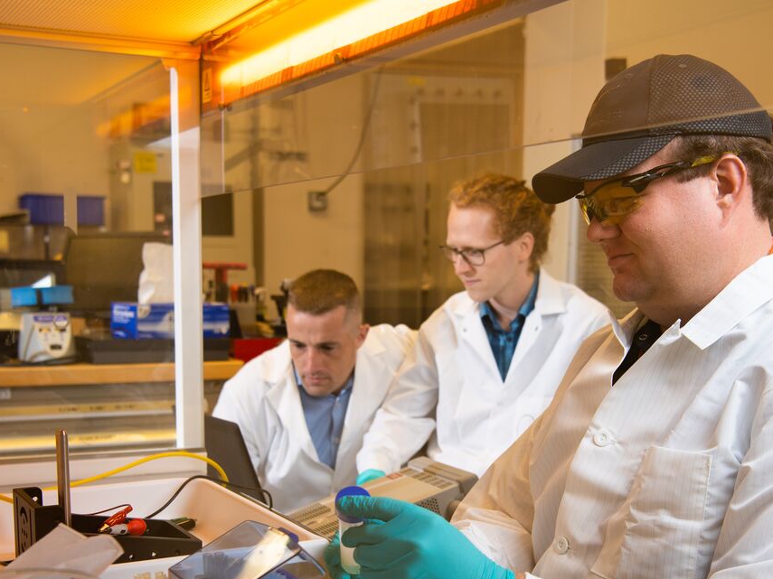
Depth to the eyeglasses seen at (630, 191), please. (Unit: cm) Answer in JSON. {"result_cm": 162.6}
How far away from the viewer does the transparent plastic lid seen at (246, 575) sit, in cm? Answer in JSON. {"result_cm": 130.3}
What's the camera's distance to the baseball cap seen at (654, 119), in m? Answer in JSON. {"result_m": 1.435}
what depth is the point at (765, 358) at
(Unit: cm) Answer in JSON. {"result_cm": 157.7}
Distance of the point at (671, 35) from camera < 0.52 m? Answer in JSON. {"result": false}
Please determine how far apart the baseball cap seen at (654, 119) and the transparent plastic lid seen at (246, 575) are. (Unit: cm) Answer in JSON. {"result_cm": 59.7}
